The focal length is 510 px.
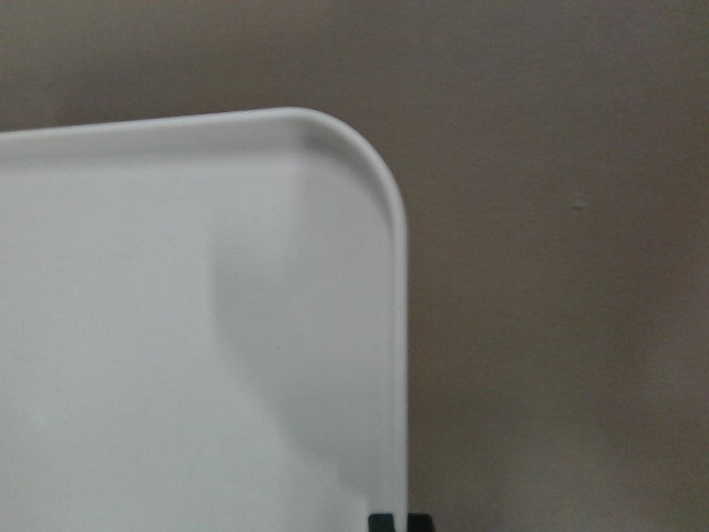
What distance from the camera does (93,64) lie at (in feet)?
0.899

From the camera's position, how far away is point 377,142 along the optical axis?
236 millimetres

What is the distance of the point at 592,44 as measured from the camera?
0.205 m

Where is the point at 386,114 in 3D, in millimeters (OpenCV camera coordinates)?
(14, -68, 233)

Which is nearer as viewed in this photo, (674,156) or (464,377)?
(674,156)

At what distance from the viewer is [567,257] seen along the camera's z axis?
22.1cm

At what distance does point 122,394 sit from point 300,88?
156mm

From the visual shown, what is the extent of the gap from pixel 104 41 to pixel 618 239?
0.889 feet

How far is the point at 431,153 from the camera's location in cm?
23.0

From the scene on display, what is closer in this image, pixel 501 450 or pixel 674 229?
pixel 674 229

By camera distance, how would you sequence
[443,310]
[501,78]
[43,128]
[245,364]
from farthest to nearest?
1. [43,128]
2. [443,310]
3. [501,78]
4. [245,364]

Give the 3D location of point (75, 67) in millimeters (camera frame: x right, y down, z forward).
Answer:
(-152, -107, 277)

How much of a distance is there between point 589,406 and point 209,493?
0.165 metres

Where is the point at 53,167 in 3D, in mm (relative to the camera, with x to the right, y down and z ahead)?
(-128, -41, 217)

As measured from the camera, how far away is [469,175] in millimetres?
227

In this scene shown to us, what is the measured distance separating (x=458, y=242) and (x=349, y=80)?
0.294 ft

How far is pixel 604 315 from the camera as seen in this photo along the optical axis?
221 mm

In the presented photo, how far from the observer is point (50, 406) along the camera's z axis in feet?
0.690

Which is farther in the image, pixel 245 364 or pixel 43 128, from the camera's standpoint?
pixel 43 128

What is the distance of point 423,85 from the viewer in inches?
8.92

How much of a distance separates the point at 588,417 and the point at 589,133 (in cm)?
12.4

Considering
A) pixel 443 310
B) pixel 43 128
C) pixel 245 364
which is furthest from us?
pixel 43 128

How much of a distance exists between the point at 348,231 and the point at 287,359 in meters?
0.054
